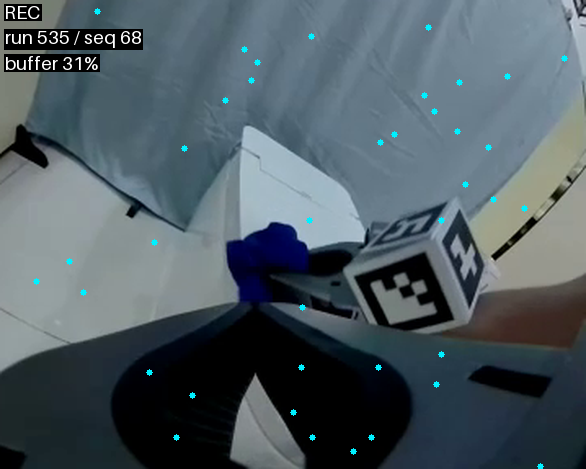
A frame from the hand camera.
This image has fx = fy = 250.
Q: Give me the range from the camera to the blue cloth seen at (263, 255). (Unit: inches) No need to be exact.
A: 11
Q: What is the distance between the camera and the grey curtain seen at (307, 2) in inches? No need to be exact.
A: 19
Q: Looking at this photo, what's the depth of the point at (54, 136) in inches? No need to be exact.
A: 24
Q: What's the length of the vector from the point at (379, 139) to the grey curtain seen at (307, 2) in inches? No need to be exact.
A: 20
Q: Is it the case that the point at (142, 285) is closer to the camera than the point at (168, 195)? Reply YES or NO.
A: YES.
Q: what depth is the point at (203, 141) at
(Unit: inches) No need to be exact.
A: 28
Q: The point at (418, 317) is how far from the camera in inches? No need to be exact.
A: 6
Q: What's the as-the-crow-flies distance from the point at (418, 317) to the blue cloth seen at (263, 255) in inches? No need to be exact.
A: 7
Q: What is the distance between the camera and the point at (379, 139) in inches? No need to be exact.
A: 31
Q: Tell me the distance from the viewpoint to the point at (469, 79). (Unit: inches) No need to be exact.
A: 27
